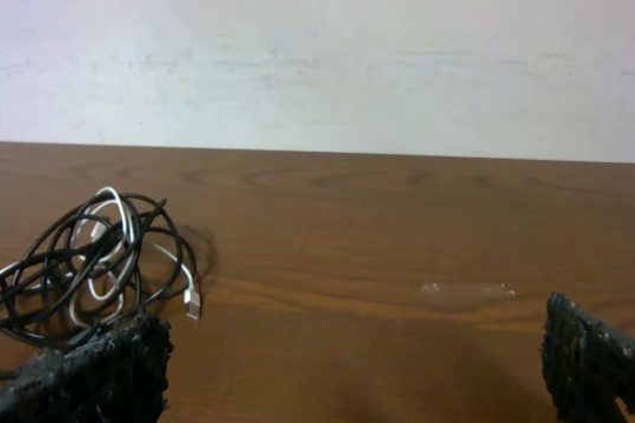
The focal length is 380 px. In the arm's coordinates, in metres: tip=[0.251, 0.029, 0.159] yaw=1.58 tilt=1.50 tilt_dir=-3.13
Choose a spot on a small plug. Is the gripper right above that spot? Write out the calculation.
Small plug: at (191, 295)
Spot straight below the gripper: below the image
Offset right in the image ≈ -0.141 m
Offset up in the image ≈ 0.187 m
Image right, in the arm's axes = (cos(yaw), sin(yaw)) = (cos(1.58), sin(1.58)) = (-0.009, 1.000)
Image up, in the arm's axes = (-sin(yaw), cos(yaw)) = (-1.000, -0.009)
Move = offset right × image right + offset up × image up = -0.141 × (-0.009, 1.000) + 0.187 × (-1.000, -0.009) = (-0.186, -0.143) m
New position = tip + move = (0.251, 0.029) + (-0.186, -0.143) = (0.065, -0.114) m
Length of the move = √((-0.186)² + (-0.143)²) = 0.235 m
Lined up (within 0.02 m)? 0.235 ≥ 0.02, so no
